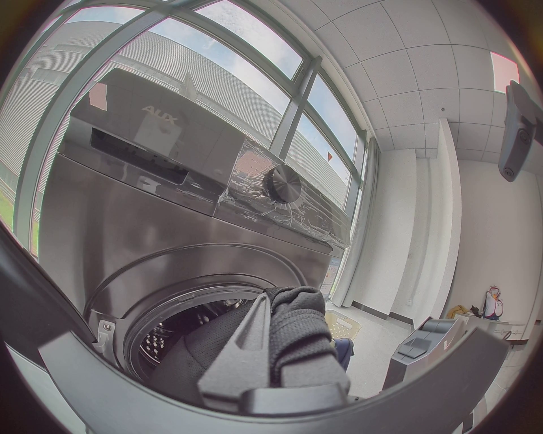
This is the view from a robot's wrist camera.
Looking at this photo, would you say pixel (316, 219) is nearer to the camera than pixel (178, 106)?
no

Tell me the distance between pixel (316, 219) and pixel (178, 106).
28.5 centimeters

camera to pixel (153, 205) distance pls
12.9 centimeters

What's the depth to pixel (369, 136)?
211.7 centimeters

Pixel (263, 103) from pixel (369, 136), distance?
216.1 centimeters

which one is more distant pixel (394, 125) or pixel (263, 103)
pixel (394, 125)

Along the viewing direction, how far away is pixel (217, 233)?
17.7 centimeters

Let me check the distance from pixel (217, 233) to pixel (394, 125).
285.8 centimeters

